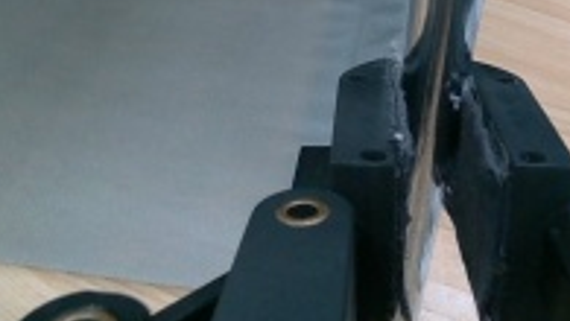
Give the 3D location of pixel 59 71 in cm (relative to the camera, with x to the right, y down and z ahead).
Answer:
(-9.4, -3.9, 28.2)

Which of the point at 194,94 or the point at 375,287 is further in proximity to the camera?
the point at 194,94

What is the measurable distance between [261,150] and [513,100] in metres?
0.17

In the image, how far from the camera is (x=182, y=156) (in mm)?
248

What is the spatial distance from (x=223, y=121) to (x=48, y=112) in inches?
2.73

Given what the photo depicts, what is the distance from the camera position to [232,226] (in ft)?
0.74

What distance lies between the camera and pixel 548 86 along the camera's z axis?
0.27 m

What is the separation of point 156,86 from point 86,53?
0.04 m

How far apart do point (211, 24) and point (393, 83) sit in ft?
0.72

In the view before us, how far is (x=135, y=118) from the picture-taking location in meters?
0.26

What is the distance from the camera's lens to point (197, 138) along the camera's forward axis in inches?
9.99

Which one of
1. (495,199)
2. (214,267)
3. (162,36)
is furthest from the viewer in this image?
(162,36)

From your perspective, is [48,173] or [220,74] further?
[220,74]

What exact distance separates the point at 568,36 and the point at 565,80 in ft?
0.12

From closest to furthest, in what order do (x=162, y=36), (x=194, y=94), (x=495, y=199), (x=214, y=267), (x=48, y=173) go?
(x=495, y=199), (x=214, y=267), (x=48, y=173), (x=194, y=94), (x=162, y=36)

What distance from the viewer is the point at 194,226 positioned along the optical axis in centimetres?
22.6

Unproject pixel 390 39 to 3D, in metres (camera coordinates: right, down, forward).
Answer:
(0.050, -0.057, 0.292)

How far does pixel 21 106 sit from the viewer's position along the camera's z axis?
0.27 metres

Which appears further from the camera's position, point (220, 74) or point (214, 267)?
point (220, 74)

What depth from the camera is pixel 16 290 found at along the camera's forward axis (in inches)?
8.38

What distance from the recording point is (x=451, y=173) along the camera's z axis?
97mm

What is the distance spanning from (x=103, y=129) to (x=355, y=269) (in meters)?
0.21

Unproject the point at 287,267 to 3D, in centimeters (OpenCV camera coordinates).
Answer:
(0.1, 1.0, 6.5)
